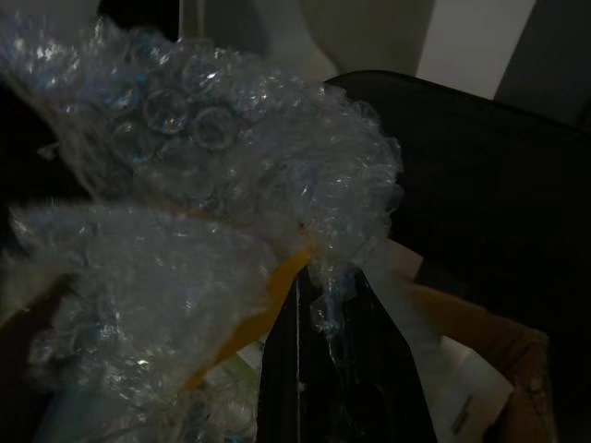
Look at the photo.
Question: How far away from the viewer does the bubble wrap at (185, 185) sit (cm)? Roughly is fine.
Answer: 12 centimeters

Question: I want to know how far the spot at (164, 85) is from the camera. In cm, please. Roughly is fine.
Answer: 11 centimeters

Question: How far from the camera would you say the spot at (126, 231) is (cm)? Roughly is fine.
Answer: 13 centimeters

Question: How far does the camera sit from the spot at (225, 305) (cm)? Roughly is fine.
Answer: 12 centimeters

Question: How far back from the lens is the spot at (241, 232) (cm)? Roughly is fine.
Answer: 12 centimeters

